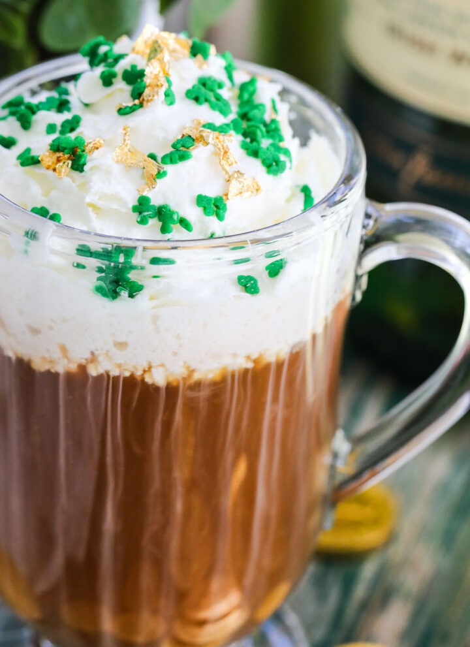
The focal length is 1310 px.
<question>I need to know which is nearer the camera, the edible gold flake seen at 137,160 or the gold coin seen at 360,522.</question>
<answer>The edible gold flake.</answer>
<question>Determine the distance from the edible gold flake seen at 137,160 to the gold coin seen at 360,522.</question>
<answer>About 15.0cm.</answer>
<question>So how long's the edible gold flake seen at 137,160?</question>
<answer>About 1.3cm.</answer>
